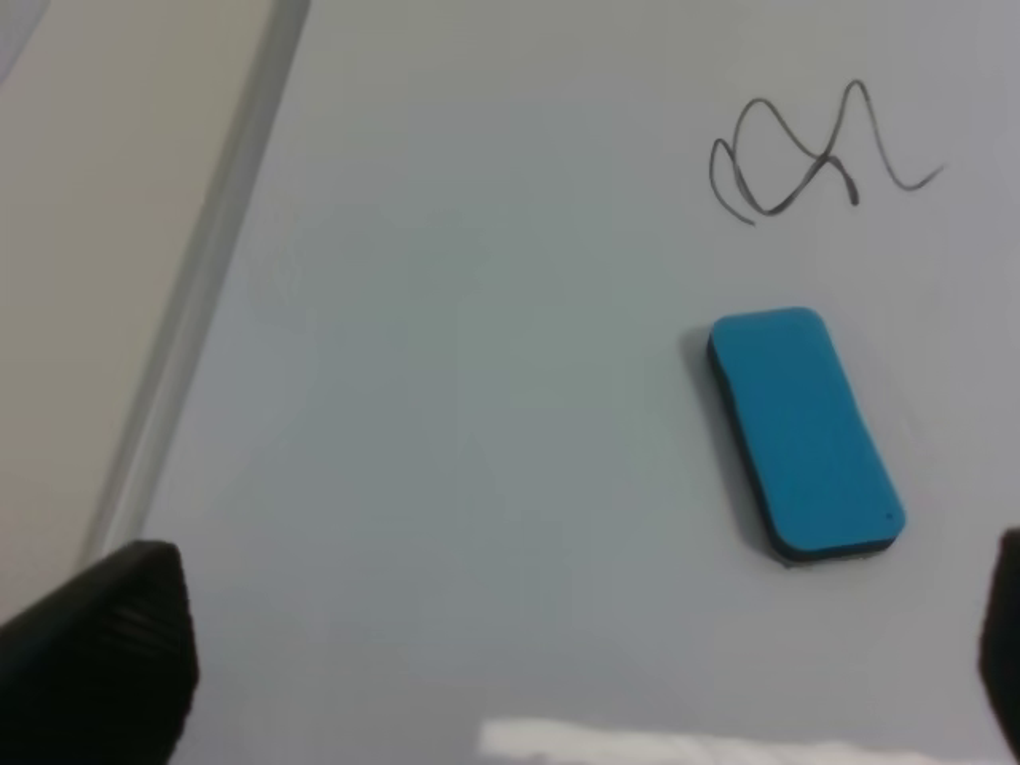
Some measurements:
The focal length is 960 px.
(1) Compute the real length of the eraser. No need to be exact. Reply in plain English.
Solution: Physically, the eraser is about 96 millimetres in length.
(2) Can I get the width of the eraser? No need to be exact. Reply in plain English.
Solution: The physical width of the eraser comes out to 45 millimetres.
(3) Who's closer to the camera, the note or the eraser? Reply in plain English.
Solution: Comparing the note with the eraser, the nearer to the camera is the eraser.
